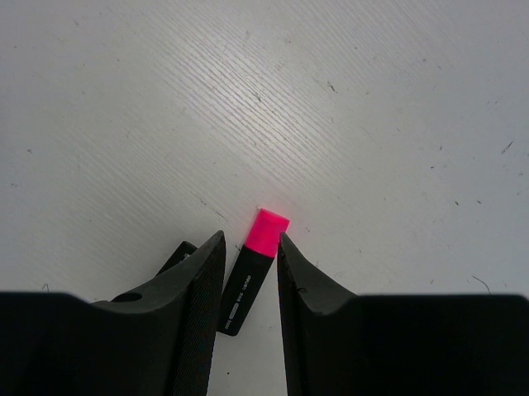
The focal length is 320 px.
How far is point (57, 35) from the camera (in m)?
0.236
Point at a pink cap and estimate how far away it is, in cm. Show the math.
Pixel: (269, 226)
Edges: (258, 252), (275, 214)
Span in the image = √((275 - 258)² + (252 - 214)²) = 42 px
True span ≈ 3.2 cm
Distance from the camera = focal length × true span / span in the image = 320 × 3.2 / 42 = 24.4 cm
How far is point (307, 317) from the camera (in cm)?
5.2
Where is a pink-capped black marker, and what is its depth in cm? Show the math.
Pixel: (258, 253)
Edges: (221, 332), (275, 215)
Span in the image = √((275 - 221)² + (332 - 215)²) = 129 px
True span ≈ 10.4 cm
Distance from the camera = focal length × true span / span in the image = 320 × 10.4 / 129 = 25.8 cm
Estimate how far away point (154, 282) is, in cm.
8.9
